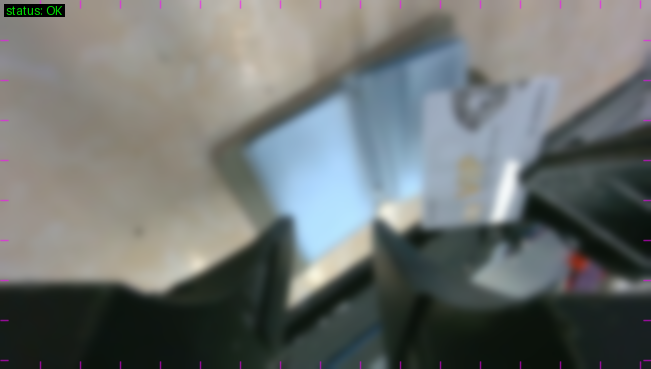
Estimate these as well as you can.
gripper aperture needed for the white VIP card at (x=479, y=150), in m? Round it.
0.06 m

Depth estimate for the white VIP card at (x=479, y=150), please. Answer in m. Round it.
0.15 m

